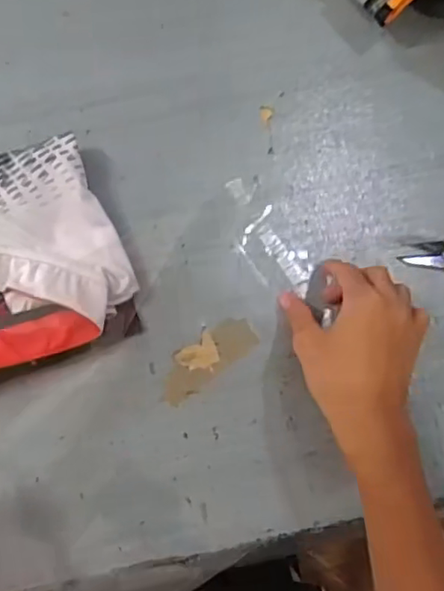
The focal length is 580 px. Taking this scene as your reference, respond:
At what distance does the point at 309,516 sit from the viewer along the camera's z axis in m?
0.433

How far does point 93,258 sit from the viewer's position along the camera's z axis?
0.446 metres

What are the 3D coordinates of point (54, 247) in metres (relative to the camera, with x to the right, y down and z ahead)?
(-0.133, -0.038, 0.449)

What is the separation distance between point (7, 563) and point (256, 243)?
1.033 feet

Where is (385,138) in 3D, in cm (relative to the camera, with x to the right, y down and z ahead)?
(14.4, -13.9, 55.6)

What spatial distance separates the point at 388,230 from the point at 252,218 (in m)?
0.117

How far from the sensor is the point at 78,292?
0.430 metres

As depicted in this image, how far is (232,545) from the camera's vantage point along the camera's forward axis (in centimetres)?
41.5

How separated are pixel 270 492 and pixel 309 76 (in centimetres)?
38.0

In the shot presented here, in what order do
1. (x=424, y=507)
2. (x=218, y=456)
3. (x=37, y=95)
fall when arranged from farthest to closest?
(x=37, y=95) > (x=218, y=456) > (x=424, y=507)

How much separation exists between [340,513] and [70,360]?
233 mm

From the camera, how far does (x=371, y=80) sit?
578mm

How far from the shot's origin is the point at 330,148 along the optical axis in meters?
0.544

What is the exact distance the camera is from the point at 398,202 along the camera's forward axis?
534 mm

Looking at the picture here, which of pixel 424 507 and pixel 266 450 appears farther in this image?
pixel 266 450

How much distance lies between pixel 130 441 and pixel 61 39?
37.2 cm

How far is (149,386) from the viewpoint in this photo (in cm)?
44.6

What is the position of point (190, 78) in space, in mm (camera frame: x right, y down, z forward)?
(-31, -199, 553)

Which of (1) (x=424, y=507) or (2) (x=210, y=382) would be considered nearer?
(1) (x=424, y=507)

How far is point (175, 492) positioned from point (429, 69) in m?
0.456

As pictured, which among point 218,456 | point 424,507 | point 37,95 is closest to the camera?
point 424,507

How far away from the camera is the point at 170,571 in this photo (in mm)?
406

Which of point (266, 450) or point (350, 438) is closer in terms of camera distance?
point (350, 438)
